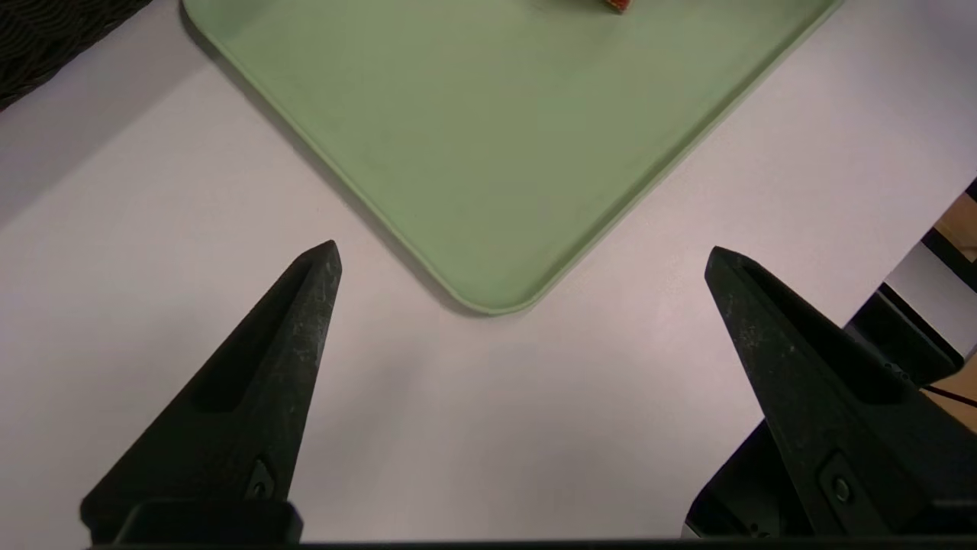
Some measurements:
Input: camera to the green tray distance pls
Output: Approx. 28.4 cm
